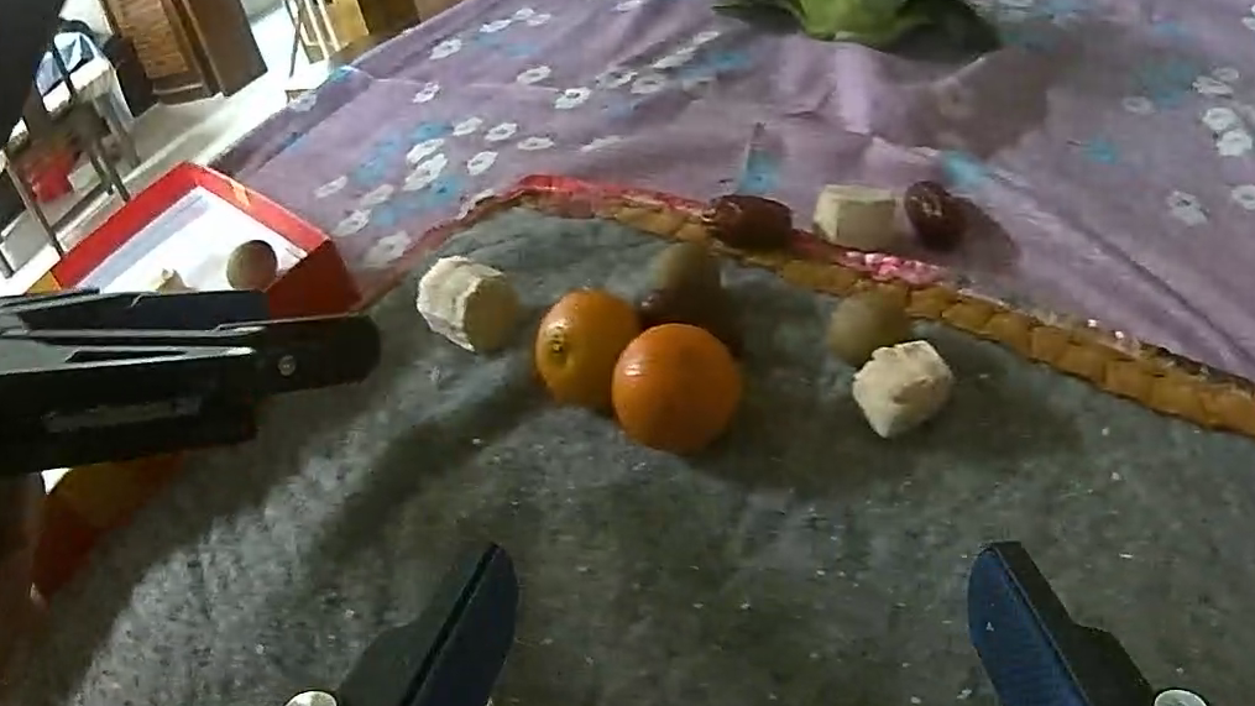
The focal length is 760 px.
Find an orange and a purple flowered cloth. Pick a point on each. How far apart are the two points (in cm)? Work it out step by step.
Orange: pixel (679, 386), depth ≈ 19.1 cm
Purple flowered cloth: pixel (1127, 146), depth ≈ 29.8 cm
Difference across the image ≈ 21.4 cm
Depth difference = 29.8 − 19.1 = 10.7 cm
Distance = √(difference across the image² + depth difference²) = √(21.4² + 10.7²) = 23.9 cm
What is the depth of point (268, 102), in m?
2.718
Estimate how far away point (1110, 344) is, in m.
0.206
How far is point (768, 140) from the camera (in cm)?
30.4
